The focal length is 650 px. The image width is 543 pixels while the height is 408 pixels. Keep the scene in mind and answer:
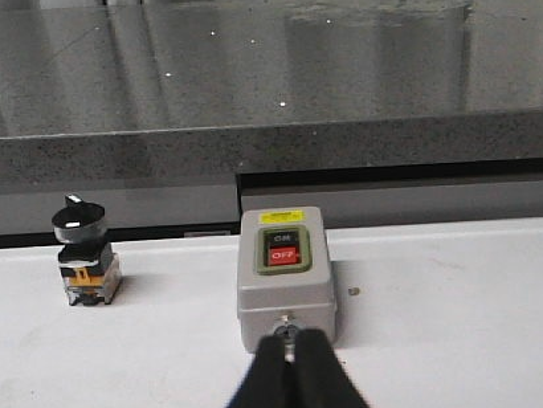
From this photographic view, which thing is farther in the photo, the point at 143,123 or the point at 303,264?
the point at 143,123

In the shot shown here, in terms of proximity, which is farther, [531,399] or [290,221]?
[290,221]

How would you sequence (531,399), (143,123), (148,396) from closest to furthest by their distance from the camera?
1. (531,399)
2. (148,396)
3. (143,123)

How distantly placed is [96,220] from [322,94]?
21.8 centimetres

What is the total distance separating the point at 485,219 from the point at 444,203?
37 millimetres

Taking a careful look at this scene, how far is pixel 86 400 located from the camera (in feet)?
1.231

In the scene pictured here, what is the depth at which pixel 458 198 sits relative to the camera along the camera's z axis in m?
0.525

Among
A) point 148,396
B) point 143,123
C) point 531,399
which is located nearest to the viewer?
point 531,399

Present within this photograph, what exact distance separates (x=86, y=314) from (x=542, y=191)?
0.360 metres

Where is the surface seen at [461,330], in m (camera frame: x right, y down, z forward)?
(0.118, 0.079, 0.403)

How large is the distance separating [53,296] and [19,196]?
99 millimetres

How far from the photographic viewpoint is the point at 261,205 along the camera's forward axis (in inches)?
21.04

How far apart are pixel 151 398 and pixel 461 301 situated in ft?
0.679

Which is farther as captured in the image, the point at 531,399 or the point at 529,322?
the point at 529,322

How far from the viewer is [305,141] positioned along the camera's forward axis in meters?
0.489

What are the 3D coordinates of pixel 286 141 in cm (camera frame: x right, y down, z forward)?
(1.1, -4.7, 48.9)

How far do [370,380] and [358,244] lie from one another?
0.153 metres

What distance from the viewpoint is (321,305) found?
0.379 m

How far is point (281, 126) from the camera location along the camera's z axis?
0.485 meters

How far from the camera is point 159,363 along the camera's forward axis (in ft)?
1.308

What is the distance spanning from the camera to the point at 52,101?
57.6 cm

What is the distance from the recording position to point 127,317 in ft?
1.454

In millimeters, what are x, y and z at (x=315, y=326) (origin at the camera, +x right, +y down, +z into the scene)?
(26, 73, 386)
